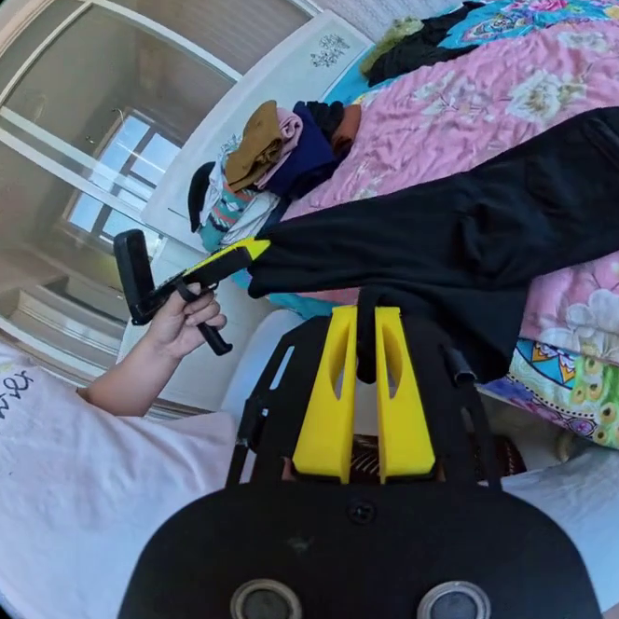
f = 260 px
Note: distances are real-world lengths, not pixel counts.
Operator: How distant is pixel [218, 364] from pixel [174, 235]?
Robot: Around 86.0 cm, point to point.
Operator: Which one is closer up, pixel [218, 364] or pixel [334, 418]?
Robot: That's pixel [334, 418].
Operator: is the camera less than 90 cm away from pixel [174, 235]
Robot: no
